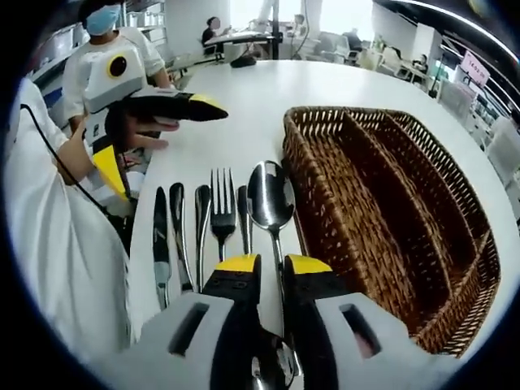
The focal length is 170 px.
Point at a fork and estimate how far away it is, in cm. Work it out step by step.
Pixel: (223, 219)
Endpoints: (211, 214), (236, 214)
Size in the image = 236 - 211 = 25 px
Real size ~ 2.4 cm
Distance = focal length * real size / size in the image = 170 * 2.4 / 25 = 16.3 cm
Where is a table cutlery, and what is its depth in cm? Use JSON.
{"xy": [203, 192], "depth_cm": 17.1}
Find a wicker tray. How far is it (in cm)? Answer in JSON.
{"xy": [388, 211], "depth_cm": 14.5}
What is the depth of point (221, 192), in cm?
17.3
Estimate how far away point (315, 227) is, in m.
0.14
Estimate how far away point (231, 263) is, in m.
0.10
